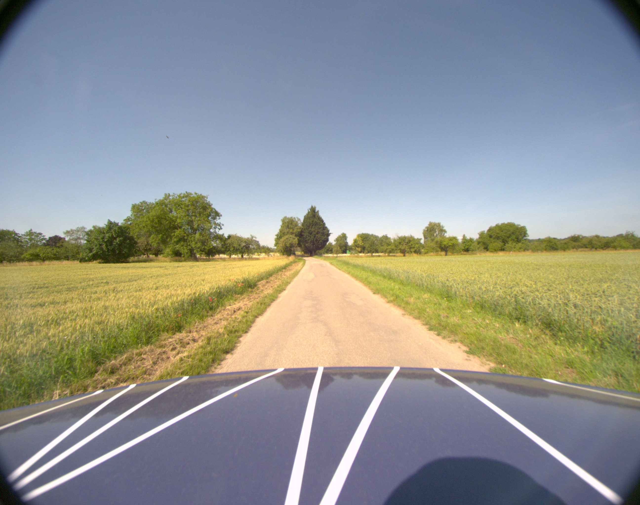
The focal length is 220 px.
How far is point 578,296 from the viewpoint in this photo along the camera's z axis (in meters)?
5.92

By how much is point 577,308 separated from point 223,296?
9115 millimetres

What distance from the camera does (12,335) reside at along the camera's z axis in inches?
159

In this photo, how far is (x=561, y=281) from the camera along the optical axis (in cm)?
914

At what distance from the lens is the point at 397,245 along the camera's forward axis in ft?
152

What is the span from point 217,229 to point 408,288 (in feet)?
169

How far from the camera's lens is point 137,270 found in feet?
74.7

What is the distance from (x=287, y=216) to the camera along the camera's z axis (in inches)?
3083

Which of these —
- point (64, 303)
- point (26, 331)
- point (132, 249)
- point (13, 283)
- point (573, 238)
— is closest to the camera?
point (26, 331)

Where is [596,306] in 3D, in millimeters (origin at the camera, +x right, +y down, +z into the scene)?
(5923, 1109, 4831)

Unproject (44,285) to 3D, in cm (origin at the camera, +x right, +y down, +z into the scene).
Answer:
(-1584, 176, 1286)

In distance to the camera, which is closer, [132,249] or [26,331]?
[26,331]

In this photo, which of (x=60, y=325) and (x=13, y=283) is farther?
(x=13, y=283)

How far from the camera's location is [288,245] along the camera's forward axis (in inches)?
2003

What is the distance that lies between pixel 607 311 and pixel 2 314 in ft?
49.0

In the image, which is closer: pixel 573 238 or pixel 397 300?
pixel 397 300

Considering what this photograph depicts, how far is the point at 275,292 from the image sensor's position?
9300 mm

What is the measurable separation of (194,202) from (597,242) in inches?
4642

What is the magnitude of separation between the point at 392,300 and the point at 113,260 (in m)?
49.5

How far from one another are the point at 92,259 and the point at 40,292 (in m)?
40.0

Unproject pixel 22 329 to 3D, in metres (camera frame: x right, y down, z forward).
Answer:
(-5.63, 1.39, 4.23)

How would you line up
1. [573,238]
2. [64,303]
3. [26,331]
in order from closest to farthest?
[26,331] → [64,303] → [573,238]

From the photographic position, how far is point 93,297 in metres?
8.75
